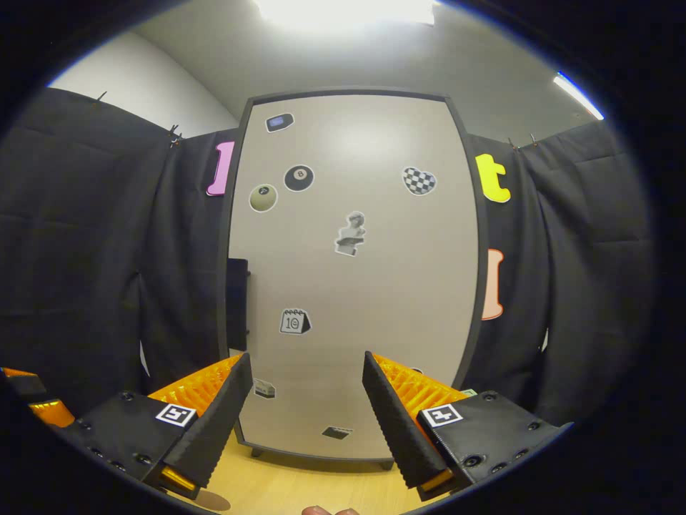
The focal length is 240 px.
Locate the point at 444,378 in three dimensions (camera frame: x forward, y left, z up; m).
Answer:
(0.272, -0.160, -0.199)

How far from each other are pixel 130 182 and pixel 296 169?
111.7cm

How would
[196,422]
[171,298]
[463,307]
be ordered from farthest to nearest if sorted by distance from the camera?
[171,298]
[463,307]
[196,422]

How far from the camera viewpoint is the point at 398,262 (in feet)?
0.943

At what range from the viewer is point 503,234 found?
799mm

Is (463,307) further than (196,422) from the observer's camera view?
Yes

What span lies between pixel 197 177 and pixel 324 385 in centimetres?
106.7

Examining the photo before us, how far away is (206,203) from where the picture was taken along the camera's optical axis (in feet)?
2.760

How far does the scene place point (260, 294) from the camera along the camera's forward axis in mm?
302

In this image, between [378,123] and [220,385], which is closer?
[220,385]

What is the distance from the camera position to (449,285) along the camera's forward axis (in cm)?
27.9

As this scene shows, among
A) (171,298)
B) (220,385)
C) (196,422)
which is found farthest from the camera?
(171,298)

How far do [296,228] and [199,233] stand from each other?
0.729 m

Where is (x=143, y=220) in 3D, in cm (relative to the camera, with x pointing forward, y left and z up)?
(73.6, 89.0, 20.3)

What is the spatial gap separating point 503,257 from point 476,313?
2.336 ft

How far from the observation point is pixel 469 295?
0.275 m

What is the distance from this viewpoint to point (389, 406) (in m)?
0.087

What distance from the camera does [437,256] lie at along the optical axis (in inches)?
11.13

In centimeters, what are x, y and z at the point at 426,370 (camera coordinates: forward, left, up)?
(27.6, -12.7, -17.8)

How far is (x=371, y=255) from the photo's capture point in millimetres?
291

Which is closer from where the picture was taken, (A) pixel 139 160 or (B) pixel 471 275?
(B) pixel 471 275

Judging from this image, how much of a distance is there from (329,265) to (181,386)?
0.236 meters

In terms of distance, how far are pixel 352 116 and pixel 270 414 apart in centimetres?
58.3
